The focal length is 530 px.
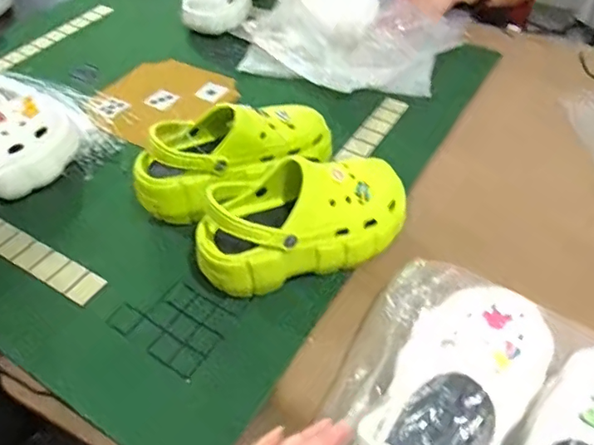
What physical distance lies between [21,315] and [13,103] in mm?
301

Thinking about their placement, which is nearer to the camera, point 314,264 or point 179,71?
point 314,264

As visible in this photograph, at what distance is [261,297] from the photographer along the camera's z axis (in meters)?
0.600

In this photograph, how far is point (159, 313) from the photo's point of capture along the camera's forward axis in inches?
22.82

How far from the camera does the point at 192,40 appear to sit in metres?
0.998

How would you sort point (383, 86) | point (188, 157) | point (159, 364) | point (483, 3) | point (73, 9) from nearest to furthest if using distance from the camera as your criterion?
1. point (159, 364)
2. point (188, 157)
3. point (383, 86)
4. point (483, 3)
5. point (73, 9)

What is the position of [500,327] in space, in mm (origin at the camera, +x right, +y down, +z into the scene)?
(182, 94, 477)

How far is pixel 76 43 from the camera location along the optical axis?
1.004 m

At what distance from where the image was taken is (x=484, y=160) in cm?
75.7

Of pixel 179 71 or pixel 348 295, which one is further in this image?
pixel 179 71

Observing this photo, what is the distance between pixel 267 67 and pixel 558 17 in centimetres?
181.7

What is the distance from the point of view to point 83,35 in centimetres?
100.5

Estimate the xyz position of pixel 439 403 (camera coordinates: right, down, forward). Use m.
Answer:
(0.108, 0.137, 0.403)

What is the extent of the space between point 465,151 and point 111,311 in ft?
1.699

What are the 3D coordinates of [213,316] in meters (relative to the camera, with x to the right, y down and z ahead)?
(-0.091, 0.103, 0.583)

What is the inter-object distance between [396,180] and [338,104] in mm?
265

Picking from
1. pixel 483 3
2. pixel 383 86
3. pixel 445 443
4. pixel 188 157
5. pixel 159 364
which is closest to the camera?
pixel 445 443

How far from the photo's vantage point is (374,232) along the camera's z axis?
1.954ft

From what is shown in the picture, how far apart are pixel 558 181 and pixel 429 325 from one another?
0.383 meters

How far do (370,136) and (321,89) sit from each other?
12.4cm

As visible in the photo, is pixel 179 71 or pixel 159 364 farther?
pixel 179 71

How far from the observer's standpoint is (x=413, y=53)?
849 mm

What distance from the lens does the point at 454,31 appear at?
98.2 centimetres
